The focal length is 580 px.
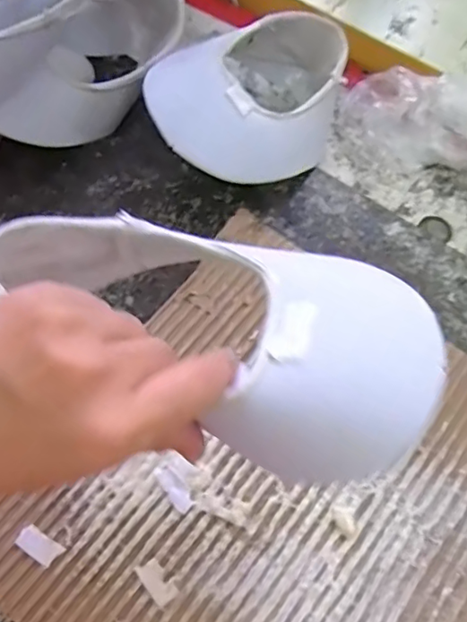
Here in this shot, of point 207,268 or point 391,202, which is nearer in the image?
point 207,268

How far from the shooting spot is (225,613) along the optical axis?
0.30m

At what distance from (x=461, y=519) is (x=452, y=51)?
38.2 centimetres

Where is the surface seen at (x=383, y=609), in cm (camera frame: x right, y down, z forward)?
(7.7, 15.4, 29.6)

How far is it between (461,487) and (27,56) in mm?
380

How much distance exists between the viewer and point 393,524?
0.32 m

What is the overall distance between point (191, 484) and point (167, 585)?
0.05m

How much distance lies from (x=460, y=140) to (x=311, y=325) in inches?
11.82

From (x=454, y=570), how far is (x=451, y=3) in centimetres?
47.1

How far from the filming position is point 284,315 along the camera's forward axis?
0.22 metres

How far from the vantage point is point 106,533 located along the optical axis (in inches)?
12.33

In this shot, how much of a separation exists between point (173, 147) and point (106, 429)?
0.26 metres

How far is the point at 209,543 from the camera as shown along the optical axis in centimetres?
31.1

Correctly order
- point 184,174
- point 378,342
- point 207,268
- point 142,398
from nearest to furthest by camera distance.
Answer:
point 142,398
point 378,342
point 207,268
point 184,174

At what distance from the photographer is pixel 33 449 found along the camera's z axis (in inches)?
6.57

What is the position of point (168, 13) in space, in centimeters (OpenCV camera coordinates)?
(-4.9, -22.4, 43.6)

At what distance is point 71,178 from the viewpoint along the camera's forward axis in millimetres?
430

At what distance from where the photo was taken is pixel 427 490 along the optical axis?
32.2 centimetres

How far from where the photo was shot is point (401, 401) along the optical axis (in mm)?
218

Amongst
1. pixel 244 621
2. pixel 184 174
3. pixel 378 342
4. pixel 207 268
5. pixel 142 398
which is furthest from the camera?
pixel 184 174

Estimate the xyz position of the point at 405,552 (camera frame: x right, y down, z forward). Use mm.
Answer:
(92, 129, 308)

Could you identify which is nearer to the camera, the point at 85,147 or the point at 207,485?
the point at 207,485

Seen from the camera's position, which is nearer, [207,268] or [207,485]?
[207,485]
